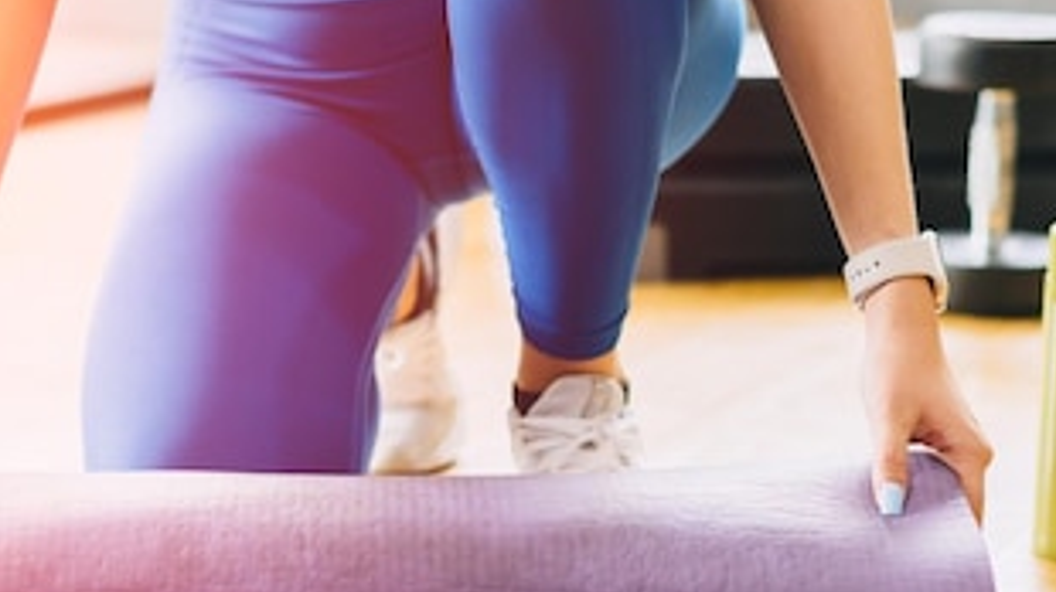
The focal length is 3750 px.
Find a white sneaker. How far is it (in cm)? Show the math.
Position in the image: (417, 386)
Opposite edges: (410, 474), (427, 236)
Span in pixels = sqrt((427 - 410)^2 + (474 - 236)^2) = 239 px
Physical span: about 16.0 cm
Distance = focal length * physical span / span in pixels = 3750 * 16.0 / 239 = 251.0 cm
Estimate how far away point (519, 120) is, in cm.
208.5
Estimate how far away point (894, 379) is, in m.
1.957
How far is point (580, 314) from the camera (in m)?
2.229
